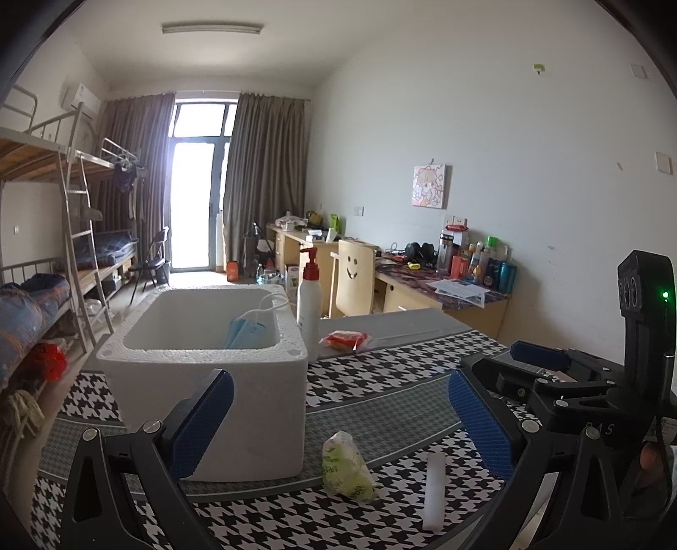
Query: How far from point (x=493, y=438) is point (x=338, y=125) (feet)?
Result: Best guess: 10.9ft.
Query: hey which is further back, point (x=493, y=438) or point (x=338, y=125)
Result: Farther: point (x=338, y=125)
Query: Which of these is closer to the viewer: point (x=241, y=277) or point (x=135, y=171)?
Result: Going with point (x=135, y=171).
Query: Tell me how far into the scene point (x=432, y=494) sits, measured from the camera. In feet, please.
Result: Maybe 0.7ft.
